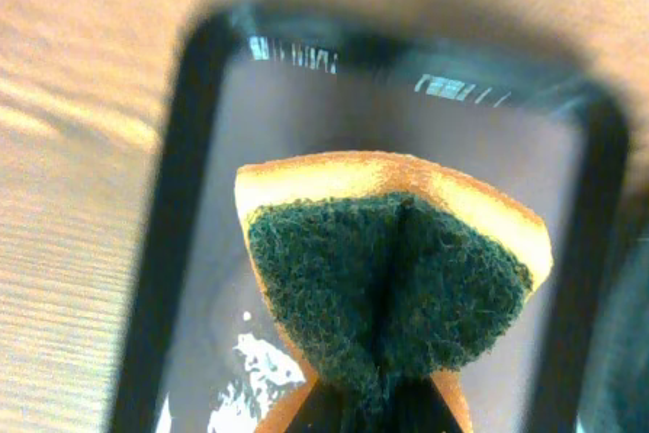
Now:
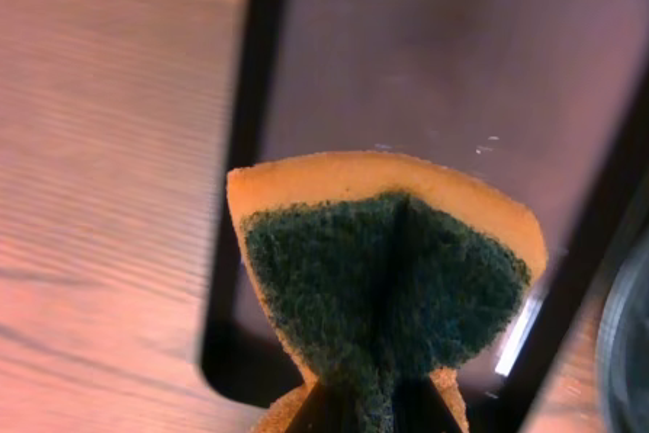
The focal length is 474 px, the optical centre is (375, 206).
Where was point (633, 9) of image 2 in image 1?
[553, 135]
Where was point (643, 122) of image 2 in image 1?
[589, 238]
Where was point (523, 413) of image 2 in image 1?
out of view
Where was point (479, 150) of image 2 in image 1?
hidden
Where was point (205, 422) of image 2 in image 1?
out of view
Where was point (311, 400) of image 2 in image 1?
on the gripper
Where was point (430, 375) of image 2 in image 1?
on the gripper
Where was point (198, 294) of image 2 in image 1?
out of view
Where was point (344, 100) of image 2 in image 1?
hidden
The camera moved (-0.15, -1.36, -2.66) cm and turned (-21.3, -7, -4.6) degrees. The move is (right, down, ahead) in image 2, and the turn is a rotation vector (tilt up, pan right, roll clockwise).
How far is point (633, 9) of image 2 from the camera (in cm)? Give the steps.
In image 1: (553, 135)
Lens distortion: small
Corrected for the turn = (553, 135) rotated by (21.3, 7, 4.6) degrees = (668, -56)
Parallax in y = -56 - 9 = -65 px
Pixels from centre = -56 - 206 = -262 px
Depth = (focal length * move down - pixels from centre * move ahead) / parallax = (474 * (-1.36) - (-262) * (-2.66)) / (-65) = (-644.64 - 696.92) / (-65) = -1341.56 / (-65) = 20.6 cm
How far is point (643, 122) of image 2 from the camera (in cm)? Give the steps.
In image 1: (589, 238)
Lens distortion: small
Corrected for the turn = (589, 238) rotated by (21.3, 7, 4.6) degrees = (678, 75)
Parallax in y = 75 - 122 = -47 px
Pixels from centre = 75 - 206 = -131 px
Depth = (focal length * move down - pixels from centre * move ahead) / parallax = (474 * (-1.36) - (-131) * (-2.66)) / (-47) = (-644.64 - 348.46) / (-47) = -993.1 / (-47) = 21.1 cm
